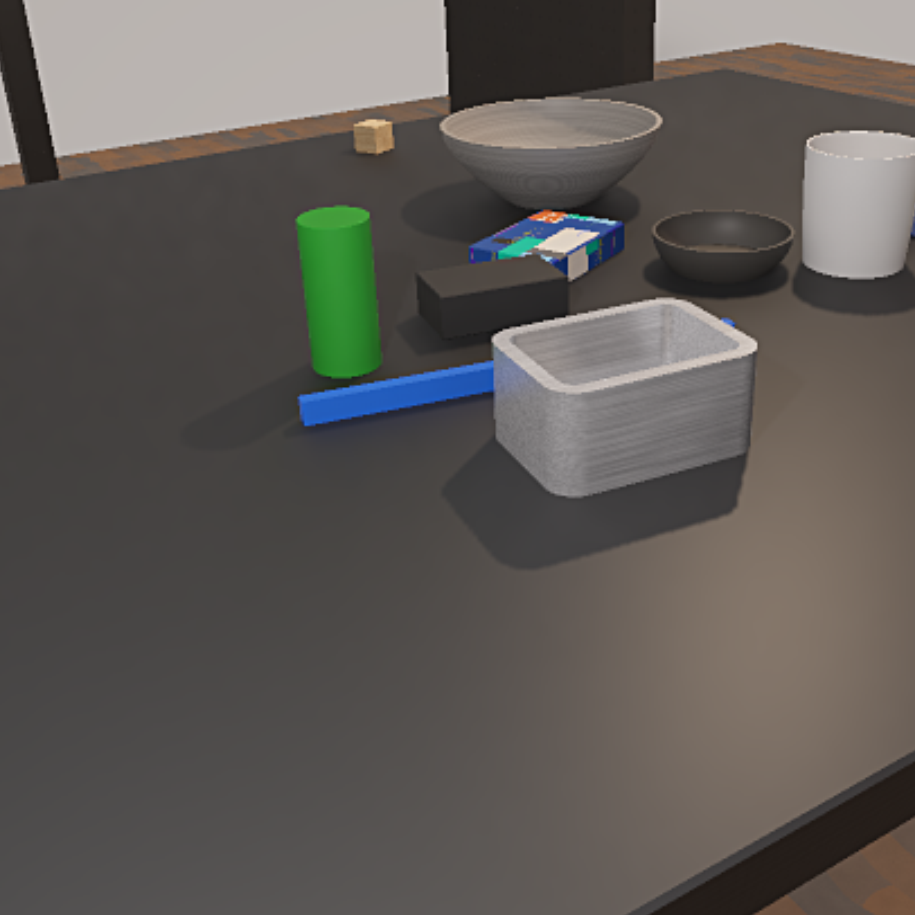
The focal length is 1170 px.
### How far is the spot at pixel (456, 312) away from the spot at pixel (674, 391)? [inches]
8 in

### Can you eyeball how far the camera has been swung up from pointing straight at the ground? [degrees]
62 deg

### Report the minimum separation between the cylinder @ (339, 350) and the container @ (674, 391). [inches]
4 in

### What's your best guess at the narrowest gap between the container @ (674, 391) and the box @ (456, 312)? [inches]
4 in

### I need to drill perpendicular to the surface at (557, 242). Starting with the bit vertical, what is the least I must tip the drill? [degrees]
0 deg

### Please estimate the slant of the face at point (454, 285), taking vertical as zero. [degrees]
88 deg

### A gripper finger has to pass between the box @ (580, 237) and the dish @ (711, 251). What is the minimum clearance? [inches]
1 in

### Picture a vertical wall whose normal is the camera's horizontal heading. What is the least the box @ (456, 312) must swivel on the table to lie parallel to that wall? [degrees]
19 deg

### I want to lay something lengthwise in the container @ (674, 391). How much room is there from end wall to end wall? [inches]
4 in

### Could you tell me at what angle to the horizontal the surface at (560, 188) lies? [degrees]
45 deg

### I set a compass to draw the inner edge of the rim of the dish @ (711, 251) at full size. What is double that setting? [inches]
3 in

